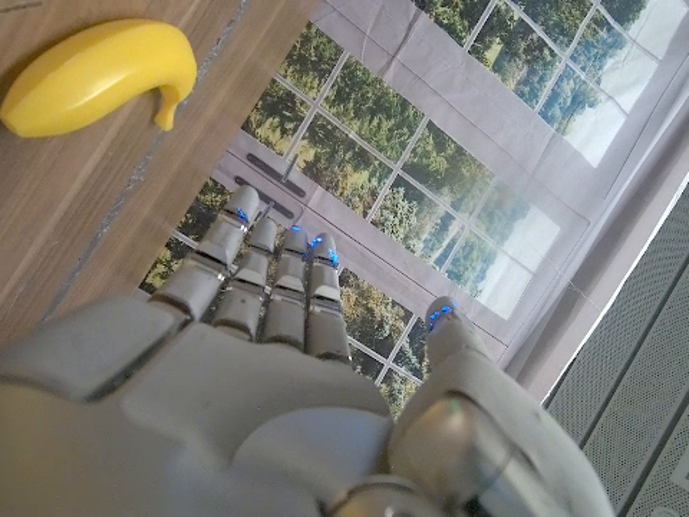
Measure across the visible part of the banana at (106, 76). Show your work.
Physical size ≈ 12.2 cm
Edge pixels: (13, 81), (197, 72)
Apparent size = √((197 - 13)² + (81 - 72)²) = 184 px
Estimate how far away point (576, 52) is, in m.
0.699
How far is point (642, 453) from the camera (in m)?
1.093
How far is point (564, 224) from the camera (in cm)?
74.2
